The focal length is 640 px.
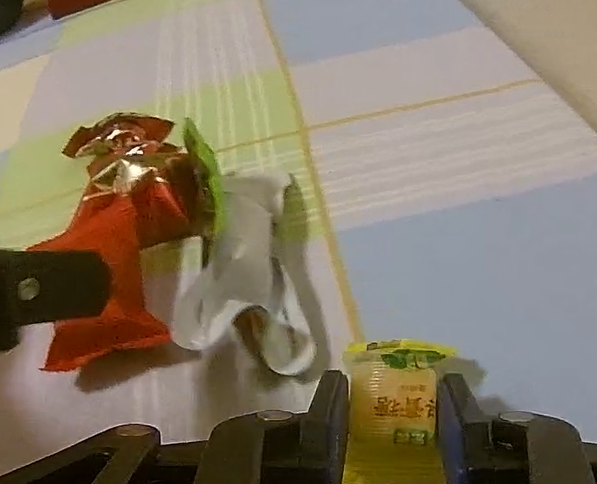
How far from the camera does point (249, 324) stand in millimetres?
206

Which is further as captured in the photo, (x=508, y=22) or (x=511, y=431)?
(x=508, y=22)

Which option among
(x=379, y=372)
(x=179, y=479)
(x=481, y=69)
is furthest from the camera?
(x=481, y=69)

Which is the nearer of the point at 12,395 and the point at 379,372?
the point at 379,372

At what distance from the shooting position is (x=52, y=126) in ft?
1.22

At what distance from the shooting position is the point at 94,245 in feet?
0.75

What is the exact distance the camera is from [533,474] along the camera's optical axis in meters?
0.07

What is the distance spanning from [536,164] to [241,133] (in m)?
0.14

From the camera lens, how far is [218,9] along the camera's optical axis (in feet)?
1.48

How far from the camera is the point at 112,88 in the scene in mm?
389

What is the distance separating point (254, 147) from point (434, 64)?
104mm

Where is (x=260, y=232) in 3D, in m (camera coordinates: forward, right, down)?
(0.214, -0.012, -0.003)

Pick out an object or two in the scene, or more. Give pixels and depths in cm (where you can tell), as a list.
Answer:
- small yellow packet (399,401): 13.2 cm
- white wrapper (252,275): 20.1 cm
- red packet (125,288)

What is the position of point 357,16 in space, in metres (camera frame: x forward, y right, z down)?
(0.384, 0.034, -0.140)

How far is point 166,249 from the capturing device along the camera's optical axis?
0.25 metres

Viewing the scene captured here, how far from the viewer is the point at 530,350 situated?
0.592 feet

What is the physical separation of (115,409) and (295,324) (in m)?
0.07
